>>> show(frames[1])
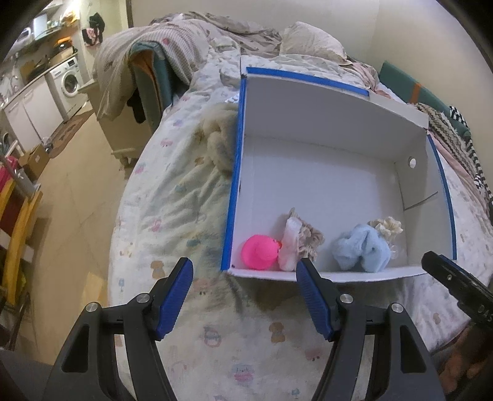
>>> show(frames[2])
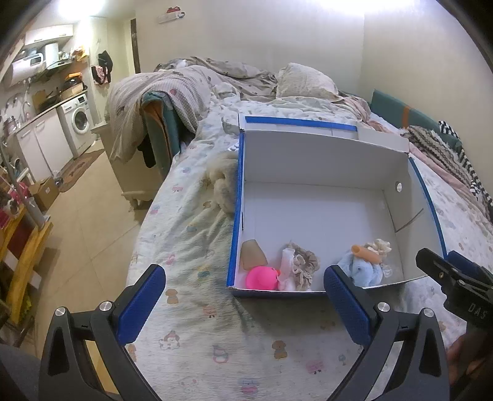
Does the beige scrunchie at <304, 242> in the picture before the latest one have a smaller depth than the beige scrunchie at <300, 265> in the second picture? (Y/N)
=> Y
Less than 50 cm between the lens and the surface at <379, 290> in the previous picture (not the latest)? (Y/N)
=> Y
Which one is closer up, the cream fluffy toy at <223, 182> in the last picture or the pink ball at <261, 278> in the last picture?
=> pink ball
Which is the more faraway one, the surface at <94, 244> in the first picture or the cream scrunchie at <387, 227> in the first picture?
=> surface at <94, 244> in the first picture
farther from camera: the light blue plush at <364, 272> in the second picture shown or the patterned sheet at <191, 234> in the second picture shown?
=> patterned sheet
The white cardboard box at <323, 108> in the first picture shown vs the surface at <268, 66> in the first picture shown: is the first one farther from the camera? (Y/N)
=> N
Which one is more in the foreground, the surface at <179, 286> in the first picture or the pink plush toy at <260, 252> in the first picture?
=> surface at <179, 286> in the first picture
